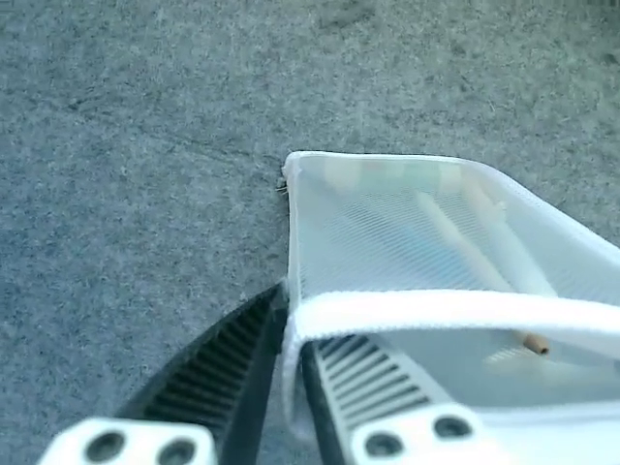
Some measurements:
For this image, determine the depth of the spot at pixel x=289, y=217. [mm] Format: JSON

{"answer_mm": 287}

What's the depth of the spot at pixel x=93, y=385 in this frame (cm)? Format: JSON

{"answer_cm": 27.8}

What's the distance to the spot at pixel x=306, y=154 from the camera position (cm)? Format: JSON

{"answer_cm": 28.2}

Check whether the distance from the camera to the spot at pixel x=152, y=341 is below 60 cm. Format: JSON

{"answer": true}

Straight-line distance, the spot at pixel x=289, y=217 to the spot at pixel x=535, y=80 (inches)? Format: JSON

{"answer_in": 7.4}

